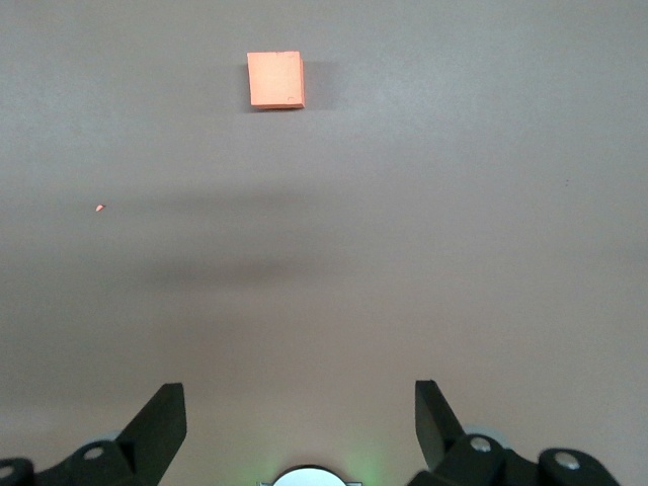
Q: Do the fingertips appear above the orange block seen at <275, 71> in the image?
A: No.
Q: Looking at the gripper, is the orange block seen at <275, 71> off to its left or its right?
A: From what I can see, left.
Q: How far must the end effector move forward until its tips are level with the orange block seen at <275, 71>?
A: Roughly 13.5 inches.
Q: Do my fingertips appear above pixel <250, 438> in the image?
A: Yes.
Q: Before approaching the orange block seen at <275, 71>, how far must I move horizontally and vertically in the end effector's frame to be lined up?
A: Shift 1.9 inches to the left and 9.2 inches up.
